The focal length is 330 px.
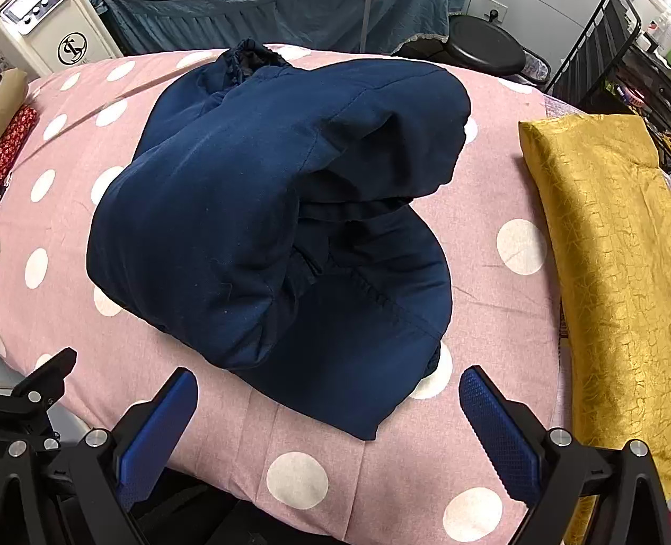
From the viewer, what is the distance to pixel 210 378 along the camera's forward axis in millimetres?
338

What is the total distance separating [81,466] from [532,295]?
40.7cm

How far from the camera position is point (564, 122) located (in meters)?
0.303

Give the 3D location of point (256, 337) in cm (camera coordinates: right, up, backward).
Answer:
(-3.1, -2.5, -12.3)

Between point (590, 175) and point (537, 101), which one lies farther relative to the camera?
point (537, 101)

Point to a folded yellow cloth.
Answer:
[620, 270]

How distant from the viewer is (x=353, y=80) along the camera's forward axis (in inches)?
4.31

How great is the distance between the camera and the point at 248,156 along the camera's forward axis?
0.096 metres

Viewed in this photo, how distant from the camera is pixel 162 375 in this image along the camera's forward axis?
0.339 m

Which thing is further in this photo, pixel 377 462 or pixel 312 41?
pixel 312 41

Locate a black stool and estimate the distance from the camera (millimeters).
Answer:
(484,45), 809 millimeters

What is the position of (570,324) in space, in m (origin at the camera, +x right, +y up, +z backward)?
(0.249, -0.054, -0.277)

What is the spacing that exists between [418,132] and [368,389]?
21.4 cm

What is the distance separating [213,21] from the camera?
90.5 centimetres

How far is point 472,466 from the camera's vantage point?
285 millimetres

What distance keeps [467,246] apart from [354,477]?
0.946 feet

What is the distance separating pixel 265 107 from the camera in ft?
0.339

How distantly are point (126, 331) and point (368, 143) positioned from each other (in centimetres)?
38.4

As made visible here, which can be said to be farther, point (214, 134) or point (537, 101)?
point (537, 101)
